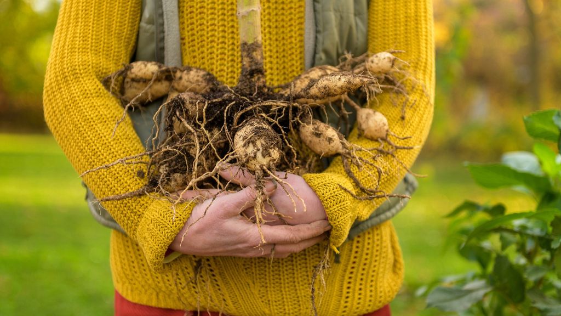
From where the picture was taken, the sweater cuff located at x=334, y=203 is about 36.9 inches away.
From where the picture was taken, the broad green leaf located at x=507, y=178 is about 49.1 inches away.
From where the picture was taken, the surface at x=273, y=179 is about 37.1 inches away.
